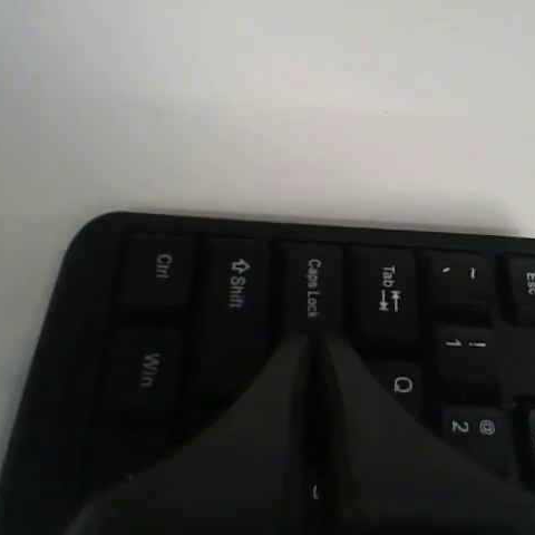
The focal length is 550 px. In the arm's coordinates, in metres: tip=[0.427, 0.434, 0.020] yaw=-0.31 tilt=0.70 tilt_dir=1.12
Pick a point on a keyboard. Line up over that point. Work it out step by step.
Keyboard: at (229, 284)
Where the gripper would land: (298, 405)
Gap right in the picture: about -0.020 m
Gap up in the picture: about 0.027 m
Picture right, in the arm's axes = (cos(yaw), sin(yaw)) = (cos(-0.31), sin(-0.31)) = (0.952, -0.305)
Picture up, in the arm's axes = (-sin(yaw), cos(yaw)) = (0.305, 0.952)
Move = gap right * picture right + gap up * picture up = -0.020 * (0.952, -0.305) + 0.027 * (0.305, 0.952) = (-0.011, 0.032) m
Target = tip + move = (0.427, 0.434) + (-0.011, 0.032) = (0.416, 0.466) m
Length of the move = sqrt((-0.011)^2 + 0.032^2) = 0.034 m
Lined up already (within 0.02 m)? 0.034 >= 0.02, so no
